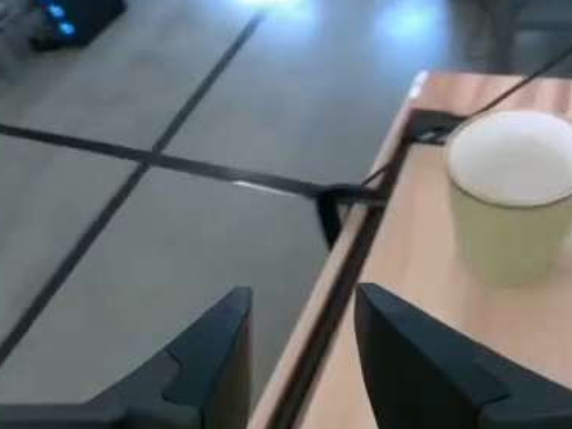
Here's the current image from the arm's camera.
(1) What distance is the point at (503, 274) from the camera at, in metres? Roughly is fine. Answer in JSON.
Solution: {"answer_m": 0.40}
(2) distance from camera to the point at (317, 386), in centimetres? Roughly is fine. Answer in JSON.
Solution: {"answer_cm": 40}
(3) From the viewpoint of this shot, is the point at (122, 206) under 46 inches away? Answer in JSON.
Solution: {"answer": false}
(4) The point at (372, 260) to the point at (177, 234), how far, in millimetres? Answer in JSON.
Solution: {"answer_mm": 1601}
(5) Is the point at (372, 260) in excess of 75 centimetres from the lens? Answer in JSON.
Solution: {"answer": false}
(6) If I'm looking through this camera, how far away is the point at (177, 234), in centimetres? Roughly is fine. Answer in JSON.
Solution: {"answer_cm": 197}
